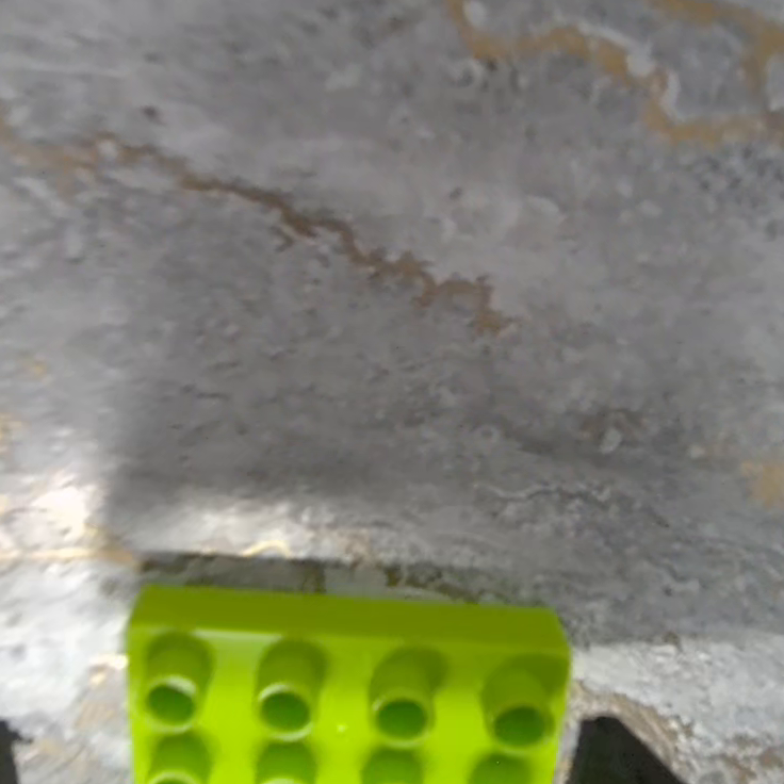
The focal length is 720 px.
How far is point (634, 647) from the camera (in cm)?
11.0
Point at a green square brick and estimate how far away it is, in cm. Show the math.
Location: (382, 713)
Edges: (129, 699), (558, 728)
Span in the image = sqrt((558 - 129)^2 + (728 - 699)^2) = 430 px
Physical span ≈ 5.9 cm
Distance from the camera = focal length * physical span / span in the image = 720 * 5.9 / 430 = 9.9 cm
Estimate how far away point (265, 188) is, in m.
0.091
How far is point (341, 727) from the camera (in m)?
0.103
